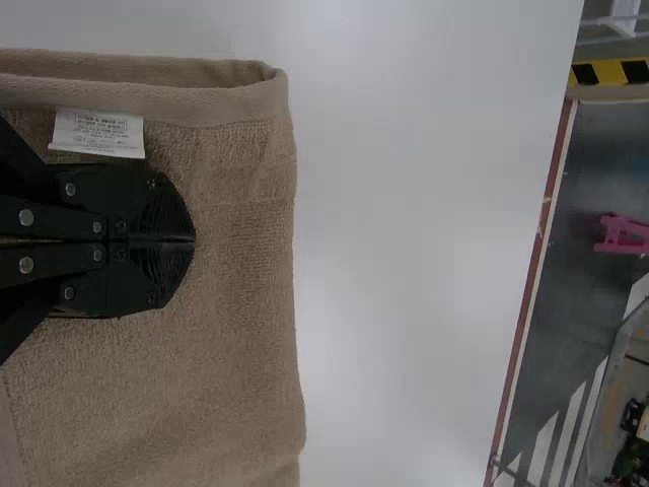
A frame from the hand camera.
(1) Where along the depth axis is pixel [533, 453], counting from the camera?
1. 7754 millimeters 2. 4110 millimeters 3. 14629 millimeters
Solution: 2
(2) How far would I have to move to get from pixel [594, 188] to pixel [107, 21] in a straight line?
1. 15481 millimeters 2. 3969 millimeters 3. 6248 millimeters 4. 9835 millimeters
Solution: 2
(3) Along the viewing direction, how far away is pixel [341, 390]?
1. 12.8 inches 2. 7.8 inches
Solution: 1
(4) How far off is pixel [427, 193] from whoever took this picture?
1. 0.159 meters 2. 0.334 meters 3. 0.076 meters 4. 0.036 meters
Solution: 2
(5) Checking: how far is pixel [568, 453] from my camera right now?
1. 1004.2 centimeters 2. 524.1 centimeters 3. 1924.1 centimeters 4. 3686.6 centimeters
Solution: 2
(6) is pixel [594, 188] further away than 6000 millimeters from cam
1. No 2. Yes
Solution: 1
